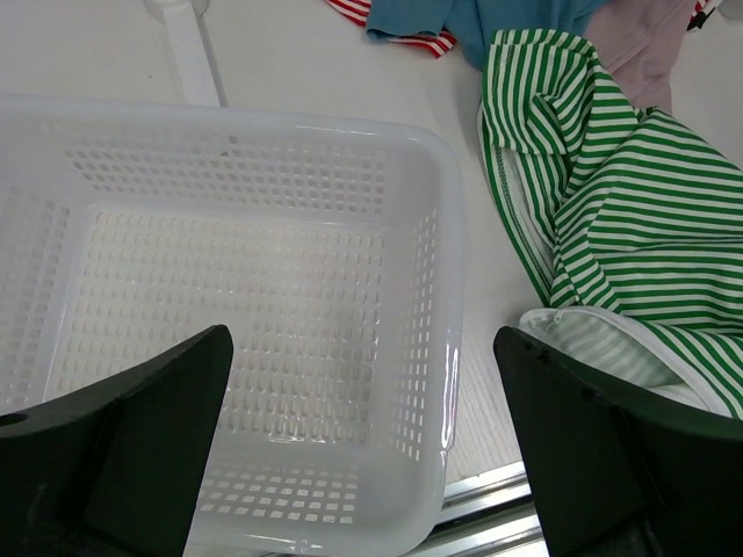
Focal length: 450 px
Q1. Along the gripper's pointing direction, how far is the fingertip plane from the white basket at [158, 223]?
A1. Still 21.2 centimeters.

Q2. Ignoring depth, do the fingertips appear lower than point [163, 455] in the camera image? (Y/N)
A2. N.

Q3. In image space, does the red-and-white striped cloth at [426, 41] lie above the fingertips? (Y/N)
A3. Y.

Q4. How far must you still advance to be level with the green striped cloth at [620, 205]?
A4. 20.6 centimeters forward.

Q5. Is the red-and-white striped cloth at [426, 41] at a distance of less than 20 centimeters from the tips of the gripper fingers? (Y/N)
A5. N

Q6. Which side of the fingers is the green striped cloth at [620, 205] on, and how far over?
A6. Looks like 20.3 centimeters to the right.

